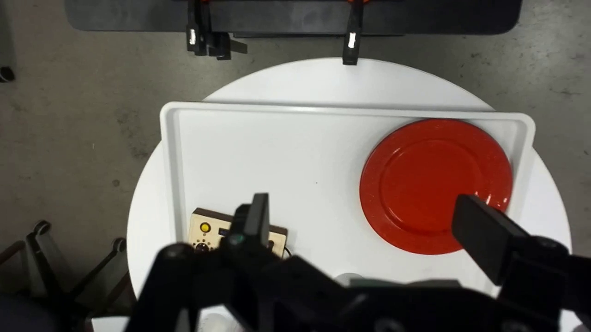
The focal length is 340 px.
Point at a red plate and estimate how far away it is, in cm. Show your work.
Position in the image: (437, 160)
Edges: (377, 233), (489, 135)
Size in the image = √((489 - 377)² + (233 - 135)²) = 149 px
True size ≈ 26.4 cm
Depth = focal length × true size / size in the image = 340 × 26.4 / 149 = 60.2 cm
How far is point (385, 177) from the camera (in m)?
0.635
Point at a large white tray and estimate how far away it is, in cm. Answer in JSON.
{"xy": [288, 151], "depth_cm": 65.2}
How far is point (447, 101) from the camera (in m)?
0.590
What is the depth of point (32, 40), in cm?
150.9
